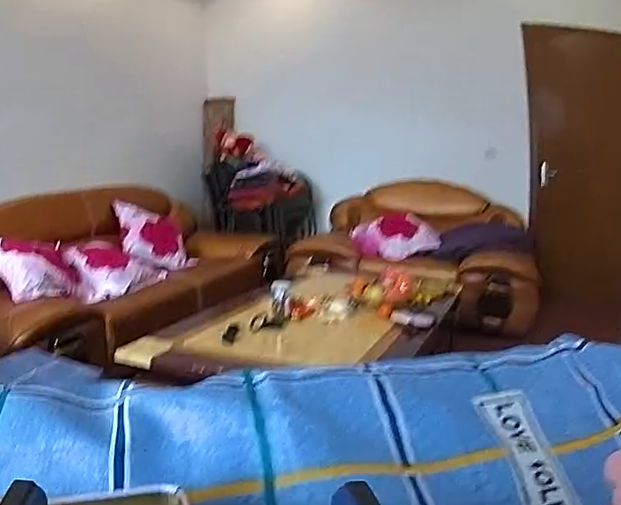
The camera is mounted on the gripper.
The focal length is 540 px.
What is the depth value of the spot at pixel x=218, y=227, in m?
3.99
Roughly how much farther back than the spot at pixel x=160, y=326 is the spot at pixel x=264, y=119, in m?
2.05
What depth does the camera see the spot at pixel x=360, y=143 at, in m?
4.16
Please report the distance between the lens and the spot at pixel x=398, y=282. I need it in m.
1.98
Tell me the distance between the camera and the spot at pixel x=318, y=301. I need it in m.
1.89
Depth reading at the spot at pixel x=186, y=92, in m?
4.18
